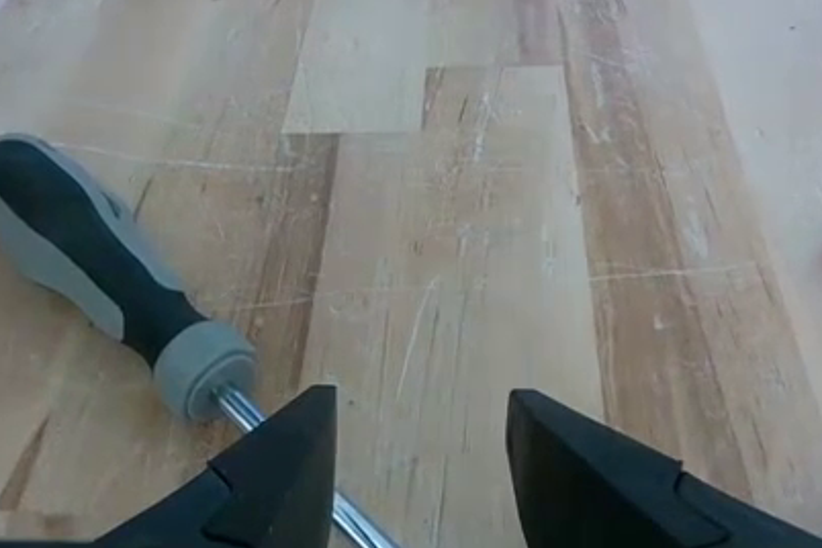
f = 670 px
fingertip distance (the grey-and-black screwdriver at (x=95, y=268)) ... 90 mm
